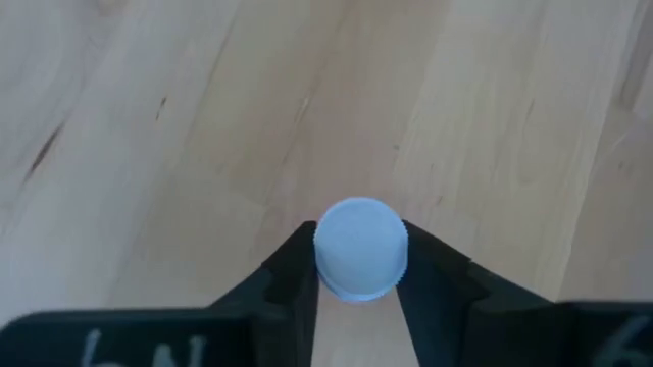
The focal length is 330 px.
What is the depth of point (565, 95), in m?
0.163
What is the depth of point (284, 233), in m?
0.146
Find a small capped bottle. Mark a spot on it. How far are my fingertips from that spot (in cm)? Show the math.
Where the fingertips would meet: at (358, 235), depth ≈ 10.9 cm
Small capped bottle: at (359, 250), depth ≈ 9.2 cm
Ahead = object depth − fingertip depth = 9.2 − 10.9 = -1.7 cm
Right of the fingertips ≈ -0.1 cm
Down from the fingertips ≈ 0.1 cm
Distance = √(ahead² + right² + down²) = √((-1.7)² + (-0.1)² + 0.1²) = 1.7 cm
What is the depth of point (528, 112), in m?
0.161
